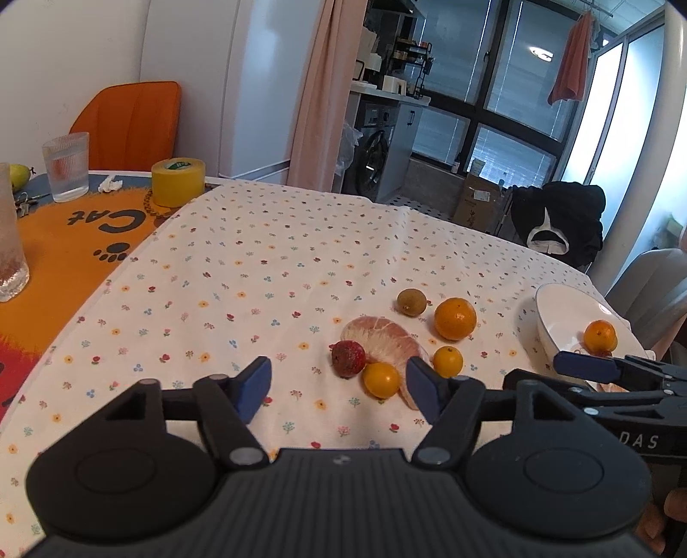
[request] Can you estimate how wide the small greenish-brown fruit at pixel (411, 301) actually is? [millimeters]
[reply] Roughly 29 mm.
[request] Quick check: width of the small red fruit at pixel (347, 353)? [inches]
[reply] Roughly 0.9 in.
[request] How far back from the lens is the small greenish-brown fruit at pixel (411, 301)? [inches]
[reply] Roughly 11.5 in.
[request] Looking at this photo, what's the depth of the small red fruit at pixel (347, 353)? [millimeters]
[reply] Roughly 222 mm.
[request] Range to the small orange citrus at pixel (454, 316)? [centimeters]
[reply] Roughly 26.9 cm.
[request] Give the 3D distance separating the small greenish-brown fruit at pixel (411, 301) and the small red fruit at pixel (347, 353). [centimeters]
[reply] Roughly 9.9 cm.
